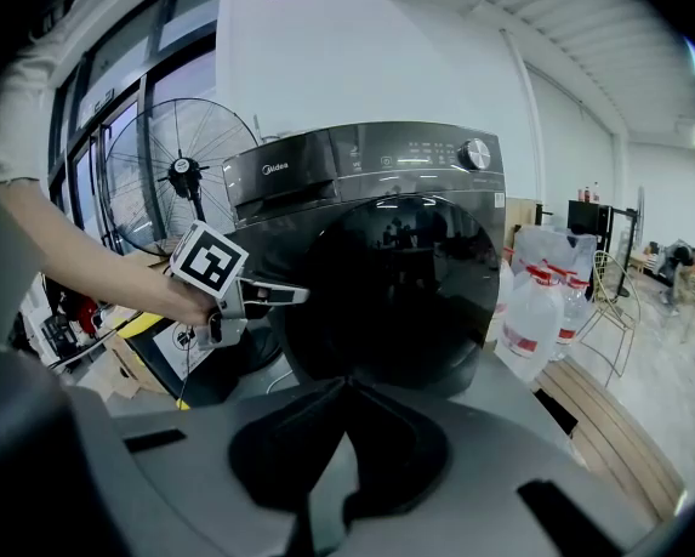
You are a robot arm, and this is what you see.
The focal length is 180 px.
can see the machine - yes
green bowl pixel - not in frame
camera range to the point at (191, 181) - 0.669 m
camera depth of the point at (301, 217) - 0.312 m
